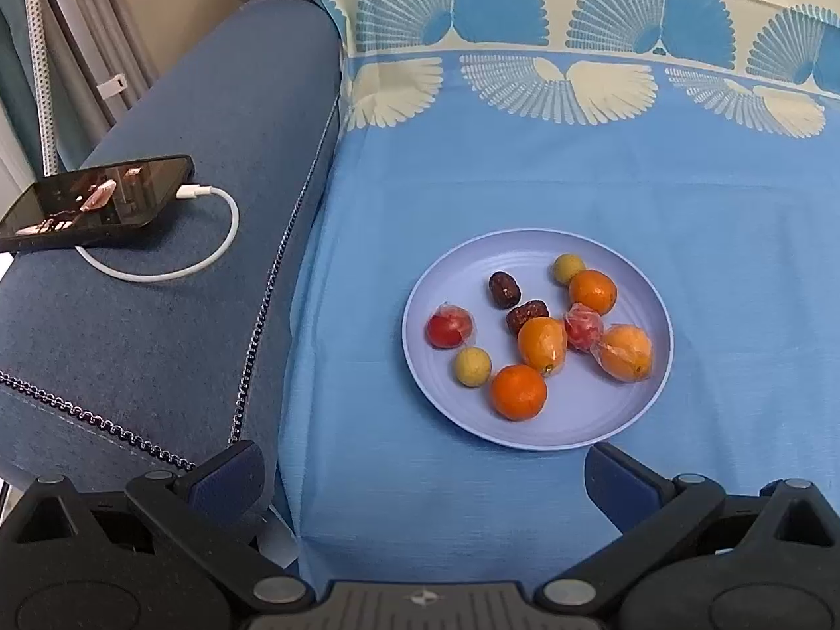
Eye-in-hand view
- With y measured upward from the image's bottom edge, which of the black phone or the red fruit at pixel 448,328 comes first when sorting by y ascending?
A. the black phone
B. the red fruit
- B. the red fruit
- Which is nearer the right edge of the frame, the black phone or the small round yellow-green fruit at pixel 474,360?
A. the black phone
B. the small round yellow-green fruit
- B. the small round yellow-green fruit
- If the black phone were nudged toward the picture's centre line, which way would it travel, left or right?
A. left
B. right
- B. right
